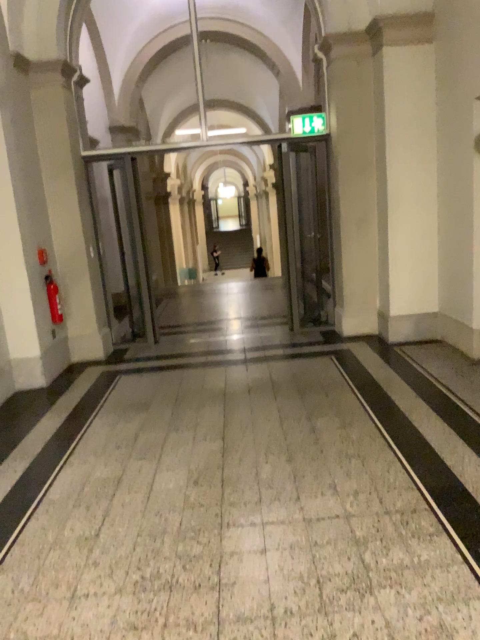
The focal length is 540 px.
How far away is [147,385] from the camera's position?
4848 millimetres

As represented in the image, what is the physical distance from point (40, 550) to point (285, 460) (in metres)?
1.41

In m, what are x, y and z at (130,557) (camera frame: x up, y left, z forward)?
(-1.10, 0.49, 2.41)

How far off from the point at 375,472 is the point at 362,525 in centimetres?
51

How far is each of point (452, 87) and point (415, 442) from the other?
3106 mm

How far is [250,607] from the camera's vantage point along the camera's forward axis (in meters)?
2.06

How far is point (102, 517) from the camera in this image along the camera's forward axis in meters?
2.75

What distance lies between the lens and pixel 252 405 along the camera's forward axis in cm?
415

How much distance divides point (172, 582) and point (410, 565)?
0.98 m

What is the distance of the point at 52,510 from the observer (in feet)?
9.40

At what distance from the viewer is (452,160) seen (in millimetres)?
4695

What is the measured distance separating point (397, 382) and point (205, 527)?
2.34m

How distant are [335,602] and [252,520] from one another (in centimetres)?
66

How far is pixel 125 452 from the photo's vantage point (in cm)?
349

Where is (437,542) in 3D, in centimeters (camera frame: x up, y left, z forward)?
(-100, -86, 232)

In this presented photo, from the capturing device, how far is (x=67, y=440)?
3.76 meters

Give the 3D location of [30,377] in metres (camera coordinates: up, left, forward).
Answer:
(-0.60, 1.94, 4.98)

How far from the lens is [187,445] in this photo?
3.53 meters
